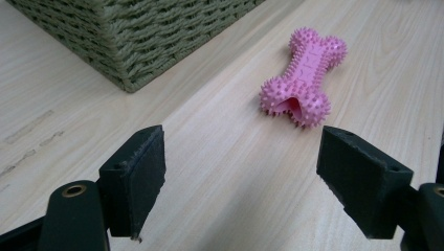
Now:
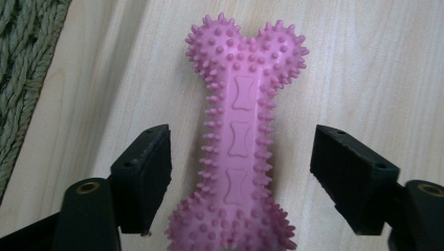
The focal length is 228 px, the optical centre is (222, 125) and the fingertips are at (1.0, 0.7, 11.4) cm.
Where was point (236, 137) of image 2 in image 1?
[302, 73]
